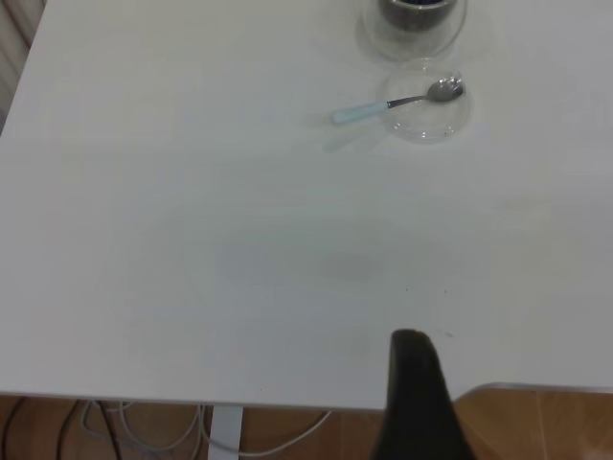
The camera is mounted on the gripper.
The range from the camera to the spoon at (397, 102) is 57 centimeters.
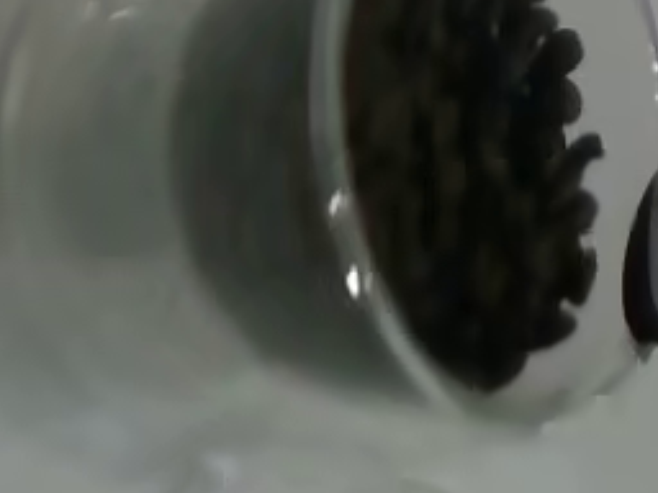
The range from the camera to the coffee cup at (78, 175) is 27 centimeters.
